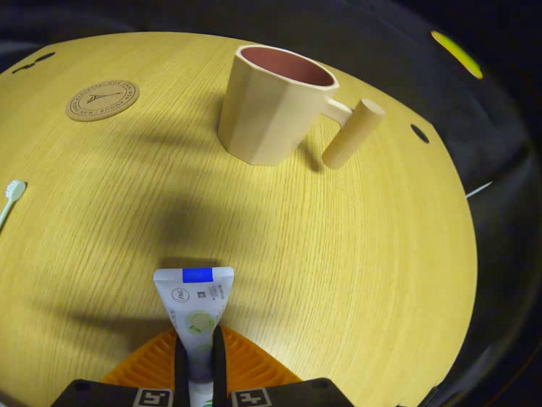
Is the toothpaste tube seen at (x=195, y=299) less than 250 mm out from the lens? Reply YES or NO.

YES

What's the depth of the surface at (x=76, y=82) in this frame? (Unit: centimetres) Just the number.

20.0

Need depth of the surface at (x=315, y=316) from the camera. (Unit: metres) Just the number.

0.160

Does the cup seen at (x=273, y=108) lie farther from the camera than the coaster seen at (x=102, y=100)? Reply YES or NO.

NO

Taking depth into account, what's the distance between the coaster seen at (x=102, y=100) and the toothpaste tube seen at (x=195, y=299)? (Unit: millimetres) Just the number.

262

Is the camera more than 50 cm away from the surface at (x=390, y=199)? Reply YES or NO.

NO

